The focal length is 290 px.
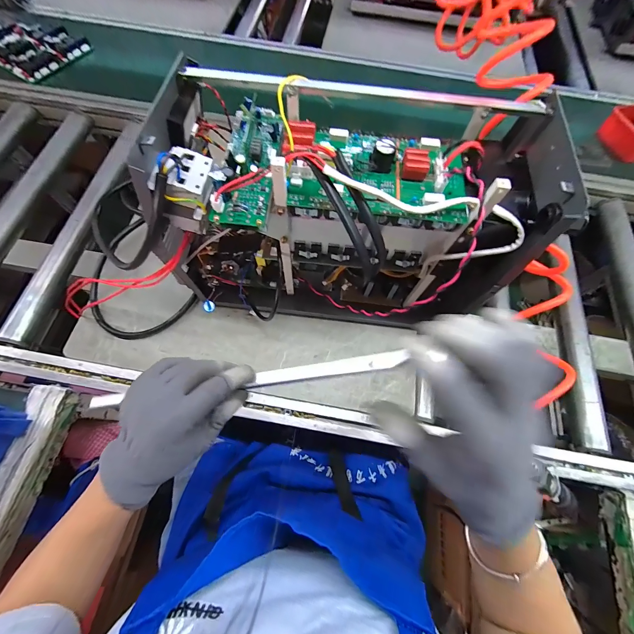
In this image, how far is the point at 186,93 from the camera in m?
0.349

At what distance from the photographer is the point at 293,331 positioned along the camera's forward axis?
0.529 meters

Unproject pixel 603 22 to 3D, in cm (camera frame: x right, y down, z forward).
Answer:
(90.3, -93.0, 92.0)

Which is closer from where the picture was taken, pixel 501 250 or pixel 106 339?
pixel 501 250

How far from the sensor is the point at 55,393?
0.440 metres

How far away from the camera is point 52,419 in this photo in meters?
0.430

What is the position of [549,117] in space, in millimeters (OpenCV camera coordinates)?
(257, -221, 323)

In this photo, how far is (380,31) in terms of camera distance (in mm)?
902

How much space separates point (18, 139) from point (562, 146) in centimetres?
113.8

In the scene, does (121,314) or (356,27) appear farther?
(356,27)

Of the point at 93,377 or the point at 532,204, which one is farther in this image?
the point at 93,377

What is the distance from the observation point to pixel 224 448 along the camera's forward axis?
561 millimetres

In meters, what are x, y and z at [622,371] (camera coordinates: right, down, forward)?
(0.751, 0.133, 0.717)

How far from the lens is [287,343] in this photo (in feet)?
1.703

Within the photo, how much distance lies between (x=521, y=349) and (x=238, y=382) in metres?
0.221

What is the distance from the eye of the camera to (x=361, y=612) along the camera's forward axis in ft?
0.686

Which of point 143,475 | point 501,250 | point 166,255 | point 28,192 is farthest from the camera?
point 28,192

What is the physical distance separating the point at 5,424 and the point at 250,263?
0.423m

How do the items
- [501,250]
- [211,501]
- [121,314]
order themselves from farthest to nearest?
[121,314] → [211,501] → [501,250]

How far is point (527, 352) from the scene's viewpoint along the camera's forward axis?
0.177 meters

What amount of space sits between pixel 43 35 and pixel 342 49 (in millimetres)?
803

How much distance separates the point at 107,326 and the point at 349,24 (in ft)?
3.692

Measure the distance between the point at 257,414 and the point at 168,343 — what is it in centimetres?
20.0
